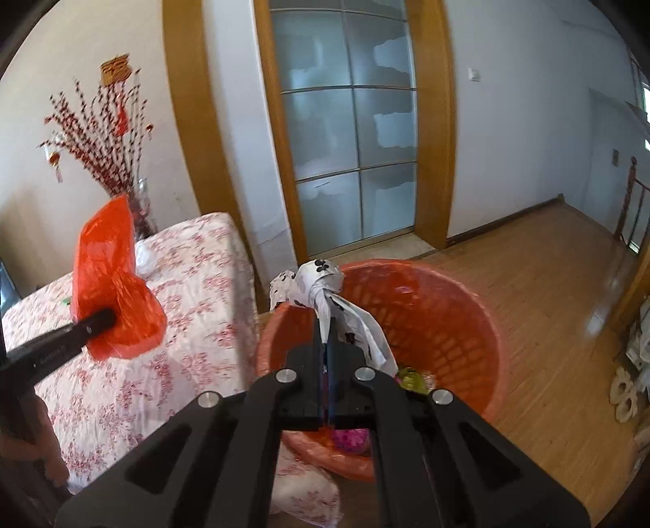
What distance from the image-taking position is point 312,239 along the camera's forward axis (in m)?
1.59

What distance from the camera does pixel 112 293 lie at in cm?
16.3

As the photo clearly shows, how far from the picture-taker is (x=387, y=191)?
1.59 meters

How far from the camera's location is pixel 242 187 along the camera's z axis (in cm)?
96.8

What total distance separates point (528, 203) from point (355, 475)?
2828 millimetres

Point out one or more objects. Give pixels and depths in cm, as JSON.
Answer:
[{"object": "orange basket", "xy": [466, 308], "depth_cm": 28.5}, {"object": "white spotted bag", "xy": [325, 284], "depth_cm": 12.6}]

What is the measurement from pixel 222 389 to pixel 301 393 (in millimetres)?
181

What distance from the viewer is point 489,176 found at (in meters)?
1.47

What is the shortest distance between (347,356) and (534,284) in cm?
180.4

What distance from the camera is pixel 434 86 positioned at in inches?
42.08

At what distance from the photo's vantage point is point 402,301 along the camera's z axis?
0.37 metres

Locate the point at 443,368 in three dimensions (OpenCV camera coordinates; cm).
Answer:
(19.4, 16.6, 34.6)

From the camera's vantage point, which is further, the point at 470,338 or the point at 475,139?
the point at 475,139

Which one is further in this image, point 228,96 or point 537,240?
point 537,240

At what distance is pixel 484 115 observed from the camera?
3.832 ft

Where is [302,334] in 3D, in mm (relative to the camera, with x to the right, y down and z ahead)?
(-29, 94, 329)

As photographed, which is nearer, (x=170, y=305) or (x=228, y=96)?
(x=170, y=305)

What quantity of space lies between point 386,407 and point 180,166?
104.1cm
